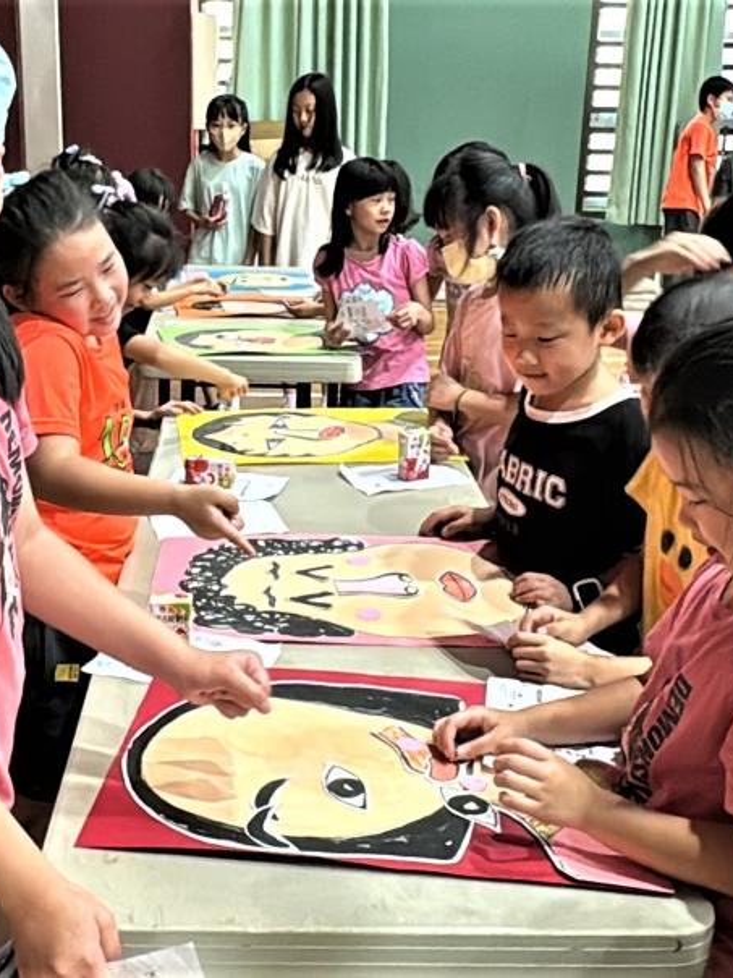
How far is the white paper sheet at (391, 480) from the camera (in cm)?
231.2
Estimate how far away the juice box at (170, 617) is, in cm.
151.8
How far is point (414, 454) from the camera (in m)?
2.279
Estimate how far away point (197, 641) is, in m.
1.522
